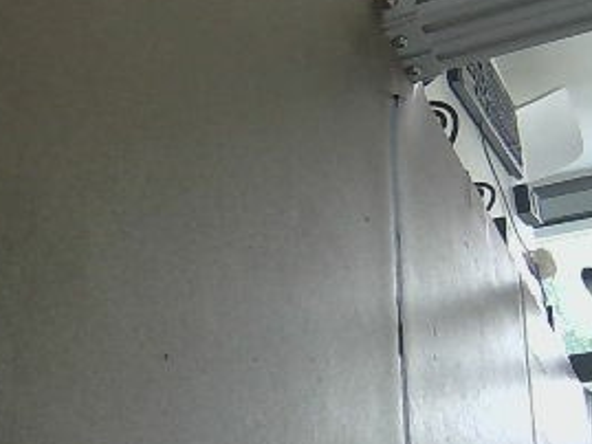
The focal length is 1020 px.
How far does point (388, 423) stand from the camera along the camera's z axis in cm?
54.4

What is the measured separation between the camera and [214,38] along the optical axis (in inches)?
16.75

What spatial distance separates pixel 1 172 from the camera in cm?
26.8

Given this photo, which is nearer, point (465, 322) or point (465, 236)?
point (465, 322)

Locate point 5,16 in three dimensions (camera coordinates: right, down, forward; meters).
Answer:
(-0.081, -0.058, 0.286)

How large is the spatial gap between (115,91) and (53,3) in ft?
0.12

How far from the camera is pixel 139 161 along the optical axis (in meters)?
0.34

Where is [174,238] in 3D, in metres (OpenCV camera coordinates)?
(-0.042, 0.006, 0.356)

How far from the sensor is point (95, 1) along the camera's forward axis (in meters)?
0.34

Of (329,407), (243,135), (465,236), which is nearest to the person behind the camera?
(243,135)

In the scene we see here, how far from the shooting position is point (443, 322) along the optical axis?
0.71 meters

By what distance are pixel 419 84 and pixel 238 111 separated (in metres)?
0.35

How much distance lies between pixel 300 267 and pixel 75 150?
179 millimetres

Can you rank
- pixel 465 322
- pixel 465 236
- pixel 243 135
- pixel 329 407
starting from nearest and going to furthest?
pixel 243 135 < pixel 329 407 < pixel 465 322 < pixel 465 236

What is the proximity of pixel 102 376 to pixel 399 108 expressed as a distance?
446mm

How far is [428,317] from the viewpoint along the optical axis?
670 mm

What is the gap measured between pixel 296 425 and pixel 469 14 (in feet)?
1.10

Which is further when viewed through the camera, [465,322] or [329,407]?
[465,322]

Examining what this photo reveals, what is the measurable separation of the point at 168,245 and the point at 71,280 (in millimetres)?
65

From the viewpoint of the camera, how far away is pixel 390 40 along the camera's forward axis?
0.70 metres

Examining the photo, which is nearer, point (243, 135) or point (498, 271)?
point (243, 135)

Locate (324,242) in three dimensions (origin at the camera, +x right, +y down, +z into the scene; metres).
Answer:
(0.014, 0.010, 0.506)

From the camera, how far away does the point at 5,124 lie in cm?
27.5
